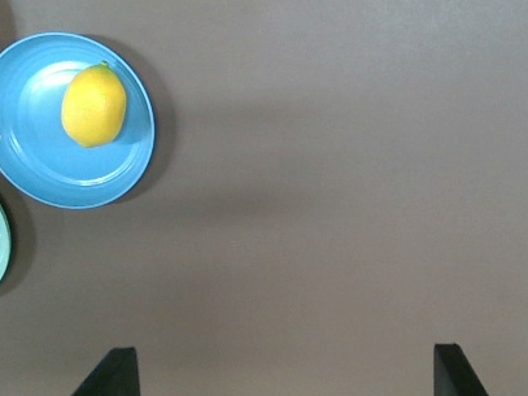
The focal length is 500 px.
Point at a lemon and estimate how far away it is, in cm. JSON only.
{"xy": [94, 103], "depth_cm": 51.6}
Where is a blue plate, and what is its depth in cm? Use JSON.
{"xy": [65, 174], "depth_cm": 58.8}
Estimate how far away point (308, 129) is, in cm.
58.0
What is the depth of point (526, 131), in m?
0.573
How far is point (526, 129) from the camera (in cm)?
57.2
